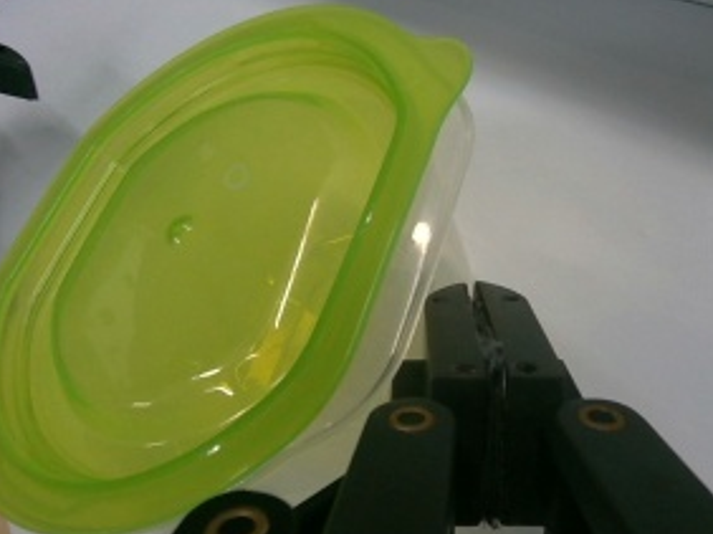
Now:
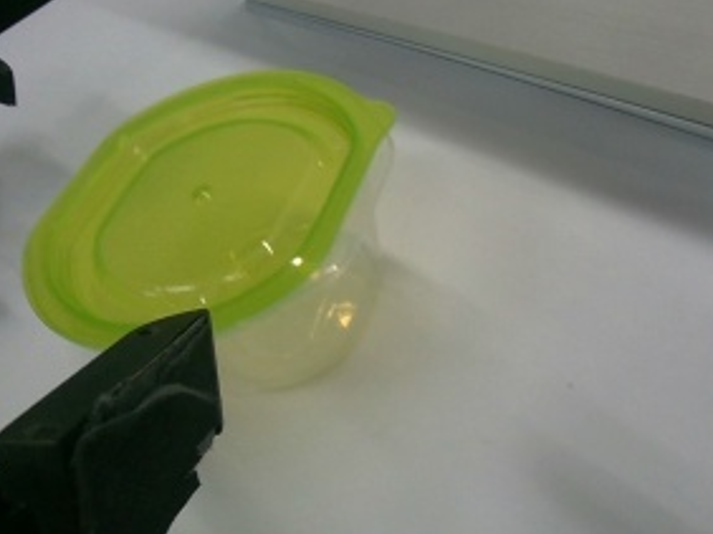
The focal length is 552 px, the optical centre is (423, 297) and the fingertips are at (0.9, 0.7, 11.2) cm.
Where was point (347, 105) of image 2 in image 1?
[389, 51]
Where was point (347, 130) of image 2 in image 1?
[389, 93]
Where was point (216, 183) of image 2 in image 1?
[203, 208]
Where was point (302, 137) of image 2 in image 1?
[325, 115]
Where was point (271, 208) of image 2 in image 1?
[281, 240]
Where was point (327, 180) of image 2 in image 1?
[363, 182]
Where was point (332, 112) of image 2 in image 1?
[368, 67]
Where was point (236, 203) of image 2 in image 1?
[229, 239]
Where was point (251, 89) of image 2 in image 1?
[257, 46]
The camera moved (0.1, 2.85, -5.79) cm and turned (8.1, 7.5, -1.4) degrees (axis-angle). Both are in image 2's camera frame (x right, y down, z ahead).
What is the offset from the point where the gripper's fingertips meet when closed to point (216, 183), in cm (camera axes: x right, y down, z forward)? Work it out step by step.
Match in image 1: (203, 208)
Lens distortion: small
With the camera's turn undone = (203, 208) rotated by (-8.1, -7.5, 1.4) degrees = (119, 277)
Parallax in x = 119 - 216 = -97 px
Pixels from centre = 119 - 423 = -304 px
Depth = (focal length * move right - pixels from centre * move ahead) / parallax = (552 * 0.1 - (-304) * (-5.79)) / (-97) = (55.2 - 1760.16) / (-97) = -1704.96 / (-97) = 17.6 cm
Right of the camera = (x - centre x) * depth / focal length = (216 - 423) * 17.6 / 552 = -6.6 cm
Down from the camera = (y - centre y) * depth / focal length = (183 - 297) * 17.6 / 552 = -3.6 cm
From the fingertips = (right, down, depth) - fingertips = (-6.6, -3.6, 17.6) - (0.9, 0.7, 11.2) = (-7.5, -4.3, 6.4) cm
Would closing now pinch that exact spot? no
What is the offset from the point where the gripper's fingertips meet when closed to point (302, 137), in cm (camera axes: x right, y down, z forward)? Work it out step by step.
Match in image 1: (325, 115)
Lens distortion: small
With the camera's turn undone = (325, 115) rotated by (-8.1, -7.5, 1.4) degrees = (257, 191)
Parallax in y = 191 - 137 = 54 px
Pixels from centre = 191 - 297 = -106 px
Depth = (focal length * move down - pixels from centre * move ahead) / parallax = (552 * 2.85 - (-106) * (-5.79)) / 54 = (1573.2 - 613.74) / 54 = 959.46 / 54 = 17.8 cm
Right of the camera = (x - centre x) * depth / focal length = (302 - 423) * 17.8 / 552 = -3.9 cm
Down from the camera = (y - centre y) * depth / focal length = (137 - 297) * 17.8 / 552 = -5.2 cm
From the fingertips = (right, down, depth) - fingertips = (-3.9, -5.2, 17.8) - (0.9, 0.7, 11.2) = (-4.8, -5.9, 6.6) cm
Would closing now pinch that exact spot? no
